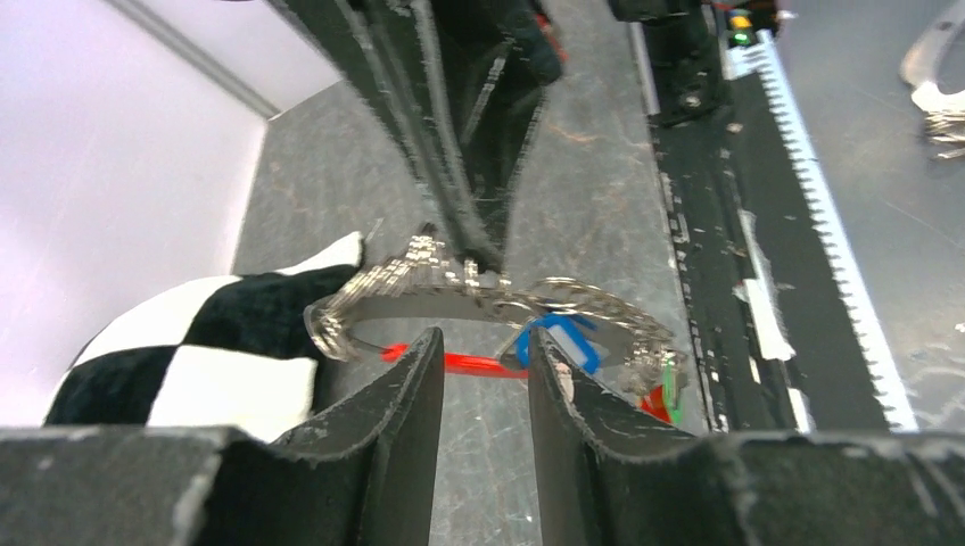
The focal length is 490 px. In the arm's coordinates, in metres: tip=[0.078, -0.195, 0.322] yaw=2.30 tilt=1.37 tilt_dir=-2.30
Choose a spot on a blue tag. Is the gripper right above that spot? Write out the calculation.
Blue tag: pixel (561, 324)
Spot straight below the gripper: (685, 446)
Offset right in the image ≈ 0.015 m (as if seen from straight overhead; perspective puts the point's pixel left of the landing spot)
Offset up in the image ≈ 0.009 m
Image right, in the arm's axes = (cos(yaw), sin(yaw)) = (cos(2.30), sin(2.30)) = (-0.666, 0.746)
Image up, in the arm's axes = (-sin(yaw), cos(yaw)) = (-0.746, -0.666)
Move = offset right × image right + offset up × image up = 0.015 × (-0.666, 0.746) + 0.009 × (-0.746, -0.666) = (-0.017, 0.005) m
Goal = tip + move = (0.078, -0.195) + (-0.017, 0.005) = (0.061, -0.190) m
Distance to move = √((-0.017)² + 0.005²) = 0.018 m
Lined up (within 0.02 m)? 0.018 < 0.02, so yes
